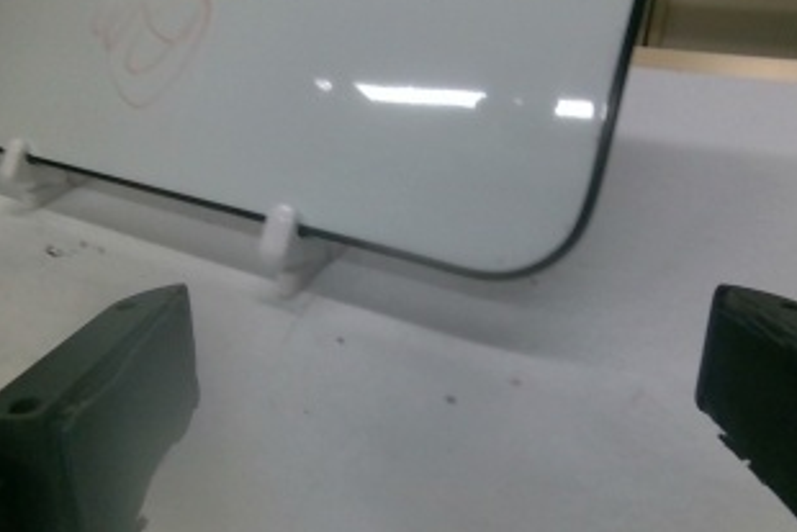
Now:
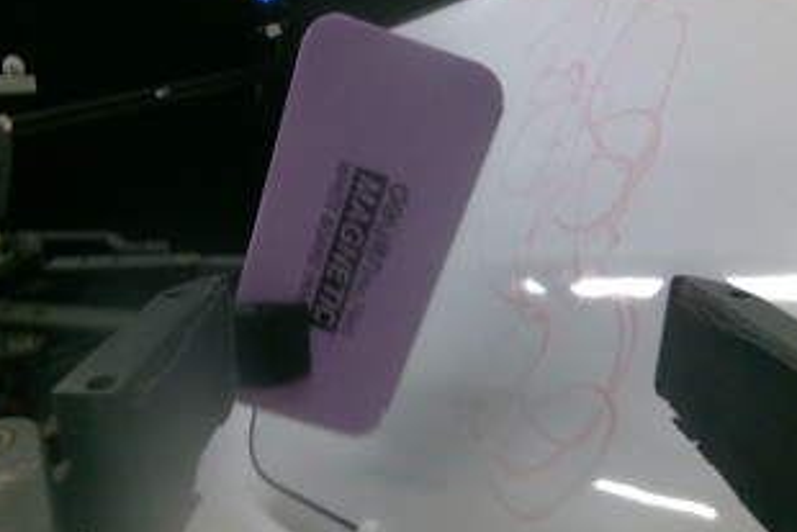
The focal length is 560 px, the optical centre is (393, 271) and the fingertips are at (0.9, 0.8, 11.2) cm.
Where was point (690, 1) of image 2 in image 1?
out of view
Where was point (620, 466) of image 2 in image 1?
[210, 52]
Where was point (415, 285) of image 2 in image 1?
out of view
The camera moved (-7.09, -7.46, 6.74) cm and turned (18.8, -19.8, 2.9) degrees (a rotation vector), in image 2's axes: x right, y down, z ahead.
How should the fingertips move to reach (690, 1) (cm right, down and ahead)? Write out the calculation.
Match in image 1: out of view, so can't triangulate
Depth by eye ≈ 22.2 cm
Right of the camera ≈ 11.9 cm
Down from the camera ≈ -10.8 cm
From the fingertips = (right, down, depth) − fingertips = (11.9, -10.8, 22.2) − (0.9, 0.8, 11.2) = (11.0, -11.6, 11.0) cm
Is that point where the fingertips would close? no
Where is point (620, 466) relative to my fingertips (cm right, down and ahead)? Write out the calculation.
Match in image 1: (210, 52)
Lens distortion: small
Corrected for the turn = (210, 52) rotated by (-18.8, 19.8, -2.9) degrees = (411, 257)
Shift in x = 411 − 620 = -209 px
Pixels from centre = 411 − 393 = 18 px
Depth = (focal length × move right − pixels from centre × move ahead) / shift = (560 × (-7.09) − 18 × 6.74) / (-209) = (-3970.4 − 121.32) / (-209) = -4091.72 / (-209) = 19.6 cm
Right of the camera = (x − centre x) × depth / focal length = (620 − 393) × 19.6 / 560 = 7.9 cm
Down from the camera = (y − centre y) × depth / focal length = (466 − 271) × 19.6 / 560 = 6.8 cm
From the fingertips = (right, down, depth) − fingertips = (7.9, 6.8, 19.6) − (0.9, 0.8, 11.2) = (7.0, 6.0, 8.4) cm
Is that point where the fingertips would close? no
